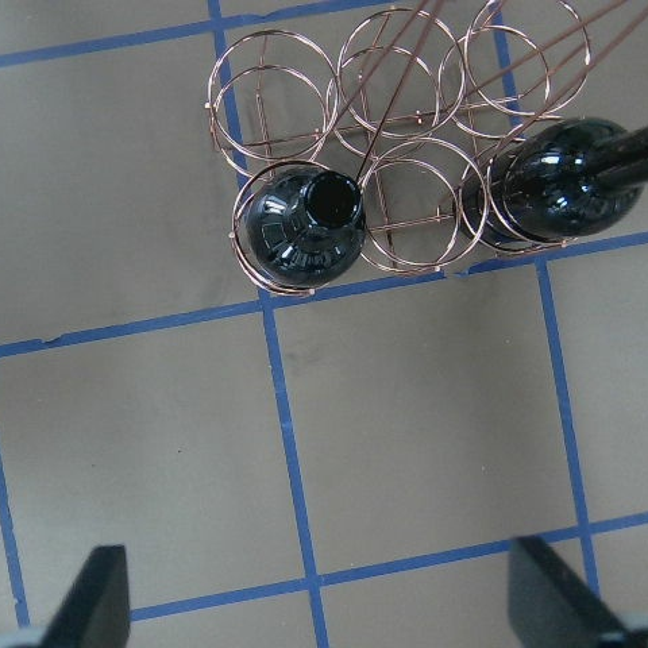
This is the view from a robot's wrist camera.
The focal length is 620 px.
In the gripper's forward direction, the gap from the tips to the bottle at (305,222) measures 13 cm.
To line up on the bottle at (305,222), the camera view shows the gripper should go up.
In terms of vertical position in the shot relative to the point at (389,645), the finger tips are further up.
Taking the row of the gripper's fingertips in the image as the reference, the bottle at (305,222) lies above it.
